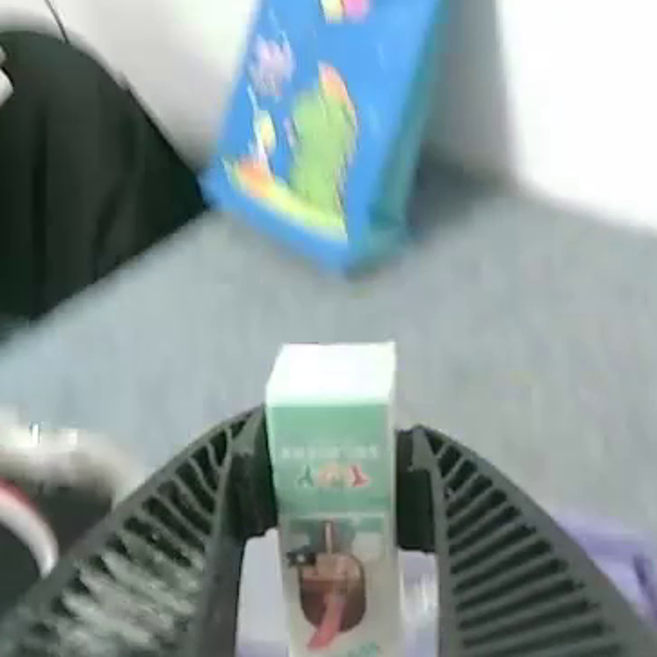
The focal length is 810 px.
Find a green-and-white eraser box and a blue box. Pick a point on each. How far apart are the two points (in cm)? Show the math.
Green-and-white eraser box: pixel (328, 458), depth ≈ 11.6 cm
Blue box: pixel (339, 66), depth ≈ 60.6 cm
Offset across the image ≈ 19.0 cm
Depth offset = 60.6 - 11.6 = 49.0 cm
Straight-line distance = sqrt(offset across the image^2 + depth offset^2) = sqrt(19.0^2 + 49.0^2) = 52.6 cm
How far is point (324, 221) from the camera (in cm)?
60.6
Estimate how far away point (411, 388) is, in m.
0.498
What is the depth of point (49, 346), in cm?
61.4
